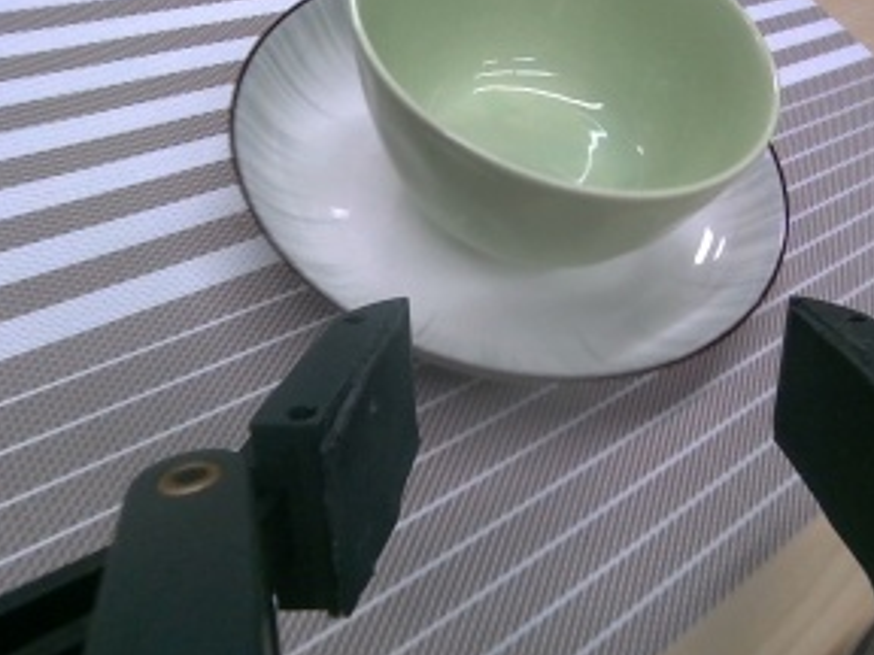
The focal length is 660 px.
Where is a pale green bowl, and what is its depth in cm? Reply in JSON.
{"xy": [569, 71], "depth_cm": 24.4}
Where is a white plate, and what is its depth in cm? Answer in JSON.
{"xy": [602, 319], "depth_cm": 21.2}
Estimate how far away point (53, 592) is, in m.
0.06
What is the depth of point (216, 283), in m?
0.19
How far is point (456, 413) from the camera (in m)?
0.19
